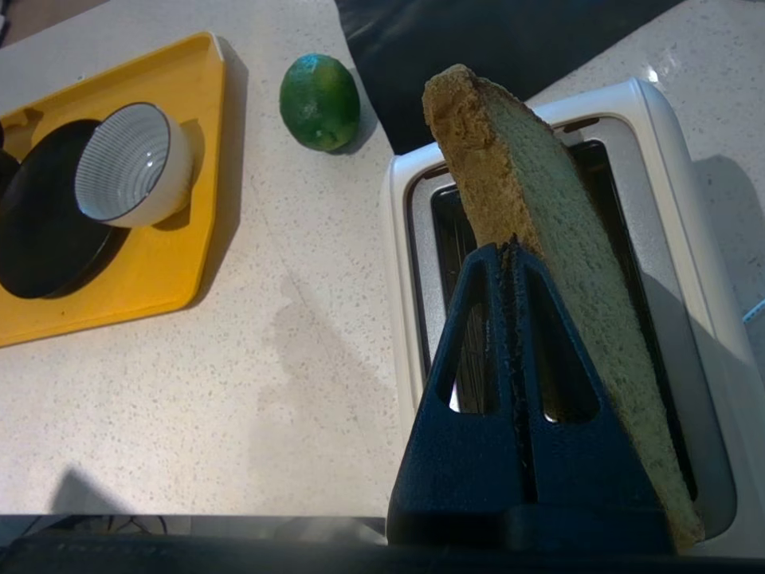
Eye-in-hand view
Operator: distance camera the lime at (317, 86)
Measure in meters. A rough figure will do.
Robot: About 0.41 meters
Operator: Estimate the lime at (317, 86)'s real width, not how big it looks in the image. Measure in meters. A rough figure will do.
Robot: About 0.06 meters
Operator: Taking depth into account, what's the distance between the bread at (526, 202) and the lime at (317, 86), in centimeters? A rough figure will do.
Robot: About 34 centimeters
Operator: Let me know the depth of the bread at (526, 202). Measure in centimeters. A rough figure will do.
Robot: About 12 centimeters
